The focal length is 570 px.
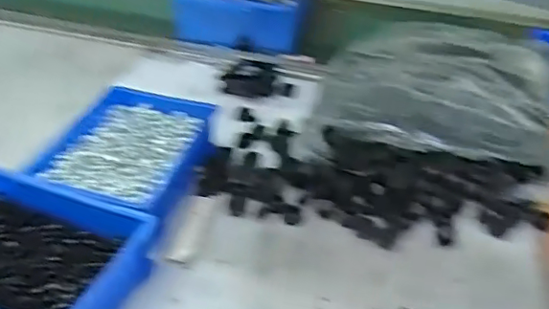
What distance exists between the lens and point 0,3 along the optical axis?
127.1cm

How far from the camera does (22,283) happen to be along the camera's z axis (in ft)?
1.657

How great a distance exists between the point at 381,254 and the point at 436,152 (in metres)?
0.141

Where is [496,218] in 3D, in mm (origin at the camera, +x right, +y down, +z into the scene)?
(236, 68, 600)

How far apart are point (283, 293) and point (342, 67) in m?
0.375

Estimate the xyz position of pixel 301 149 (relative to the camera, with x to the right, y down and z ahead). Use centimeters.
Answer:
(3.1, -0.6, 65.7)

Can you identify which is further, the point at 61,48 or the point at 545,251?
the point at 61,48

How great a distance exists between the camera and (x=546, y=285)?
1.747 feet

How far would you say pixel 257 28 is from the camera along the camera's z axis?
2.983 ft

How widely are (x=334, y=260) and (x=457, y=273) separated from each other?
11.8cm

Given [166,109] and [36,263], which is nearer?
[36,263]

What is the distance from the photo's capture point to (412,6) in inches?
43.67

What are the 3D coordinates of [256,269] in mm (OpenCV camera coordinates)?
(-18, 113, 557)

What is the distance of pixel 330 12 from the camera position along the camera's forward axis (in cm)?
113.3

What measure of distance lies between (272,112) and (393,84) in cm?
16.3

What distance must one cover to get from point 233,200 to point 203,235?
0.057m

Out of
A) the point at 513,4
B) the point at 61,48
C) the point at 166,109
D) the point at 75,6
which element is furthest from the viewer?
the point at 75,6

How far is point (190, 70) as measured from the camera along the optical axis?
2.875 ft

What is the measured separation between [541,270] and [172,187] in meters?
0.376

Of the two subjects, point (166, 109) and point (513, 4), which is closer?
point (166, 109)

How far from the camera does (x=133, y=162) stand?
63.6 centimetres

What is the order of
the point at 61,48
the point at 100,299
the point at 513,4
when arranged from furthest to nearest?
the point at 513,4, the point at 61,48, the point at 100,299

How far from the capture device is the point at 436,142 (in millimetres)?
644
